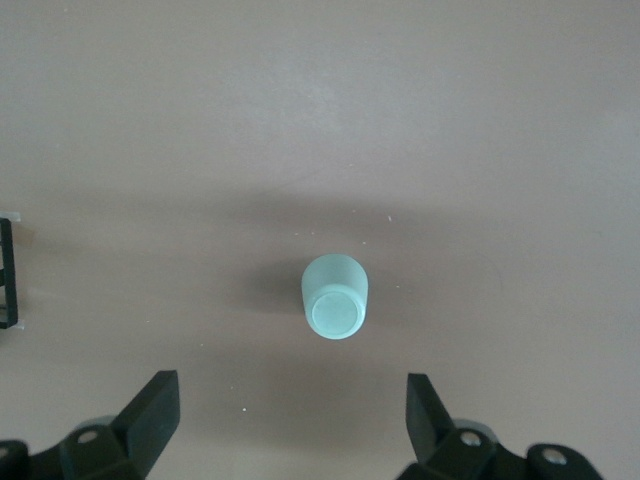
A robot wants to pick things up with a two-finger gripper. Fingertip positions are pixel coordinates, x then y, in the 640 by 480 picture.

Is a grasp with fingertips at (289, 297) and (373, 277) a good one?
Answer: Yes

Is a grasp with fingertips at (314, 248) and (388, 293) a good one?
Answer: No

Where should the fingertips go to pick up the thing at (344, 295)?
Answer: [[296, 296], [373, 294]]

